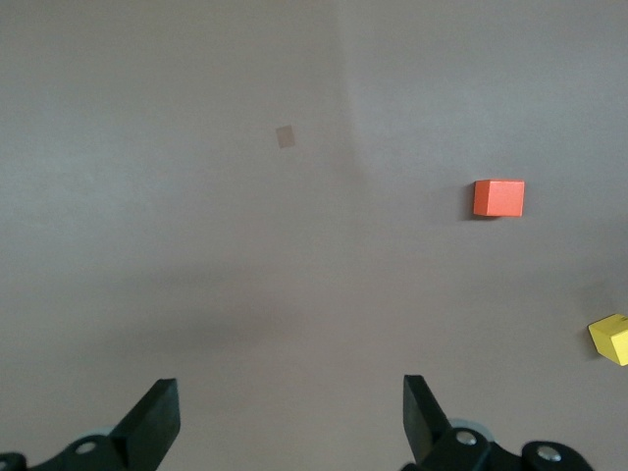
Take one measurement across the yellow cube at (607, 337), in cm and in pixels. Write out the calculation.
Real size ≈ 6.3 cm
Edge pixels: (607, 316), (607, 358)
Apparent size = 358 − 316 = 42 px
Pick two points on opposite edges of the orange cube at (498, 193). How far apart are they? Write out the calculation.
Real size ≈ 5.0 cm
Edge pixels: (498, 180), (498, 217)
Apparent size = 217 − 180 = 37 px
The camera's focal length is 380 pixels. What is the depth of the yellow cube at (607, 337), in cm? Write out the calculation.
Depth = focal length × real size / apparent size = 380 × 6.3 / 42 = 57.0 cm
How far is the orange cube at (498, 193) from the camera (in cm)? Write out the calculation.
Depth = focal length × real size / apparent size = 380 × 5.0 / 37 = 51.4 cm
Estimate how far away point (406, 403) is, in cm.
14.7
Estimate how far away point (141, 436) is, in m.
0.118
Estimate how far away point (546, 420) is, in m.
0.600
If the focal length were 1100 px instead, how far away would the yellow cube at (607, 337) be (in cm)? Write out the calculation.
Depth = focal length × real size / apparent size = 1100 × 6.3 / 42 = 165.0 cm
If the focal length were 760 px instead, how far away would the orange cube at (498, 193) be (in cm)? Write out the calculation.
Depth = focal length × real size / apparent size = 760 × 5.0 / 37 = 102.7 cm
